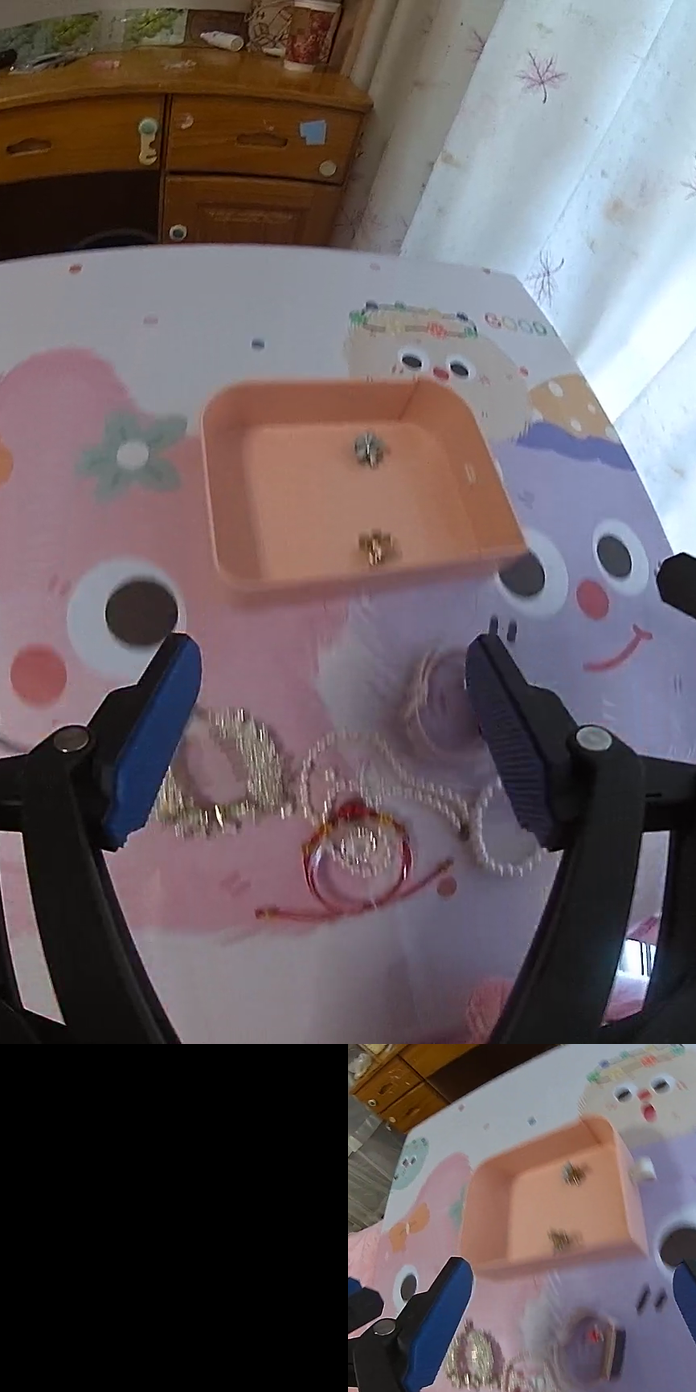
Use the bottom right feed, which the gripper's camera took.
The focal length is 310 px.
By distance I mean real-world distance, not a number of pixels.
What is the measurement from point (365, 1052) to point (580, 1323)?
1.528m

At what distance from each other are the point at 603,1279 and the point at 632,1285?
0.087 ft

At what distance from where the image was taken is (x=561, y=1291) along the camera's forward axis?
0.281m

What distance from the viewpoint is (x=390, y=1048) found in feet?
3.552

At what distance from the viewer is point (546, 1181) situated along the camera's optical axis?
0.343 meters

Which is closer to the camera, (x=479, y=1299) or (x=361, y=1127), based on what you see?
(x=479, y=1299)

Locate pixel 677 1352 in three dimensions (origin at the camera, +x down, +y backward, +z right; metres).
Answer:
(0.104, -0.201, 0.110)

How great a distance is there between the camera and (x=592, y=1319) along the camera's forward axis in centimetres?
25.3

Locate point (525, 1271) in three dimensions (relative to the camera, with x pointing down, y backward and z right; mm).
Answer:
(49, -288, 3)

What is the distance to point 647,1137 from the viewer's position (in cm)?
29.0

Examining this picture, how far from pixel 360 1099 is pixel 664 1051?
1.358m

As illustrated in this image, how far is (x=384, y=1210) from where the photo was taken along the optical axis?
1.914 m

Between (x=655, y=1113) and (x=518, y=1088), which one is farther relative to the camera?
(x=518, y=1088)

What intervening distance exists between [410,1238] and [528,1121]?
0.246 metres

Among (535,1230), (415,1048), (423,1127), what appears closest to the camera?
(535,1230)

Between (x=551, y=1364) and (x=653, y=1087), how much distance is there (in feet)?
1.002

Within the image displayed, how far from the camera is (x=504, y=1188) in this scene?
372mm

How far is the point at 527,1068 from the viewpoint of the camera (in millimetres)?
471

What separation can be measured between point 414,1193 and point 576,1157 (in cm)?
30.0

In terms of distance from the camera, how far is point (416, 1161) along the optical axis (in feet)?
1.826

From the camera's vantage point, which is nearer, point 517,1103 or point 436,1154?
point 517,1103

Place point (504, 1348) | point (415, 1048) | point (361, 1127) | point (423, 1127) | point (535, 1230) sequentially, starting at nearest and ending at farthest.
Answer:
1. point (504, 1348)
2. point (535, 1230)
3. point (423, 1127)
4. point (415, 1048)
5. point (361, 1127)

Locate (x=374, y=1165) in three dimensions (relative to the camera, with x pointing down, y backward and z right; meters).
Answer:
(-0.246, -1.505, -0.775)
